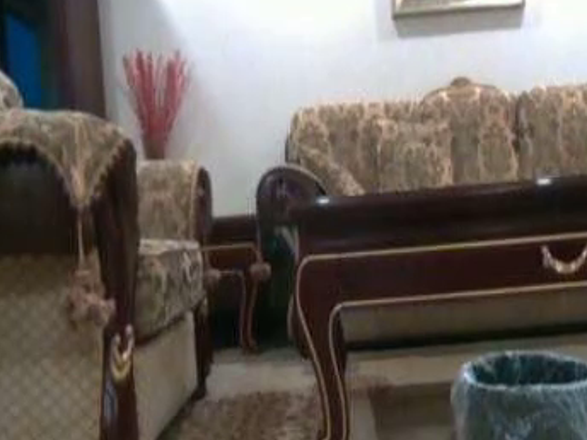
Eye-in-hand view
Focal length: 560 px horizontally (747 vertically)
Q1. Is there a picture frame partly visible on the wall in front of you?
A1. Yes, at the top

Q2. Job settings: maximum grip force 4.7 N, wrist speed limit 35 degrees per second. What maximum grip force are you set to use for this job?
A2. The maximum grip force is set to 4.7 N.

Q3. Between the bin seen at x=529, y=415 and the point at x=413, y=331, what's the distance in centimetres? Round it.
A3. about 166 centimetres

Q4. Is the bin seen at x=529, y=415 out past 50 centimetres from the camera? (Y/N)
A4. Y

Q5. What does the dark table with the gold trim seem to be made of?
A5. Polished dark wood

Q6. Looking at this photo, what's the depth of the point at x=420, y=41 in centimetres? Round it.
A6. about 333 centimetres

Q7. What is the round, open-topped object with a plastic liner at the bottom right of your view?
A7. It is a trash bin lined with a plastic bag.

